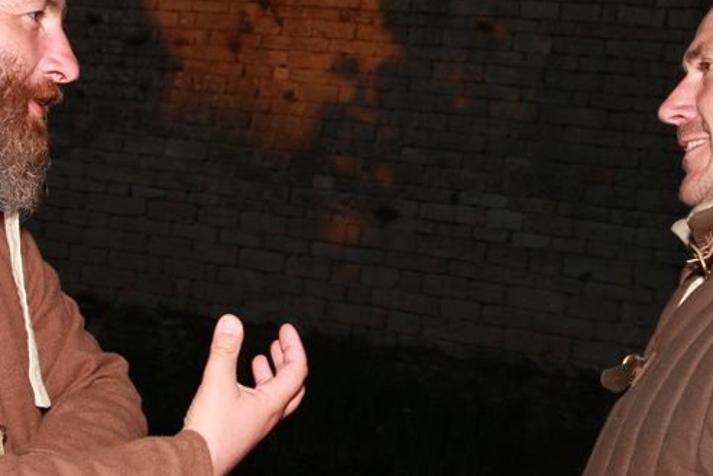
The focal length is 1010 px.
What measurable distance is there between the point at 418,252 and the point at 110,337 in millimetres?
2987

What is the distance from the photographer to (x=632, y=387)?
1.90 metres

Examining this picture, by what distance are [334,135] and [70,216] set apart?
276 centimetres

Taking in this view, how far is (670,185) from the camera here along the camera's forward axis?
309 inches

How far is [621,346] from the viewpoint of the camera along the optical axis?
7.95 meters

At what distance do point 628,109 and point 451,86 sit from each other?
58.3 inches

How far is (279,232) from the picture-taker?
29.4 ft

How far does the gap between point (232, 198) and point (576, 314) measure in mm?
3238

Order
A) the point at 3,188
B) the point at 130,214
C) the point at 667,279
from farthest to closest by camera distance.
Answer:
the point at 130,214
the point at 667,279
the point at 3,188

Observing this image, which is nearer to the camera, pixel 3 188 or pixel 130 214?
pixel 3 188

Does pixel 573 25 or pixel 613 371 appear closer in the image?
pixel 613 371

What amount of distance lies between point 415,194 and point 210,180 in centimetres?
197

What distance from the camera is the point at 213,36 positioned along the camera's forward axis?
928 cm

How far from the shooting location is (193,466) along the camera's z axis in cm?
136

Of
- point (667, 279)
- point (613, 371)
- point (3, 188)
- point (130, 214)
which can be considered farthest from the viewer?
point (130, 214)

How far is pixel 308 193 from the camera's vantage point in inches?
350

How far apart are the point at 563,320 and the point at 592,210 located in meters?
0.91

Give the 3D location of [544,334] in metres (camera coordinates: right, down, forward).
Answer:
(1.52, 0.78, 8.15)

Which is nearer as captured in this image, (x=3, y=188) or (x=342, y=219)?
(x=3, y=188)

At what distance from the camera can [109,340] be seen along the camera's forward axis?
9.30m

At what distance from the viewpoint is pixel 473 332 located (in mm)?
8350

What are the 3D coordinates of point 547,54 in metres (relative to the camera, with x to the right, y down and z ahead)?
(1.58, -1.53, 8.27)

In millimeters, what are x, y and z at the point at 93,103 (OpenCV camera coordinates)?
(-2530, -1297, 9632)
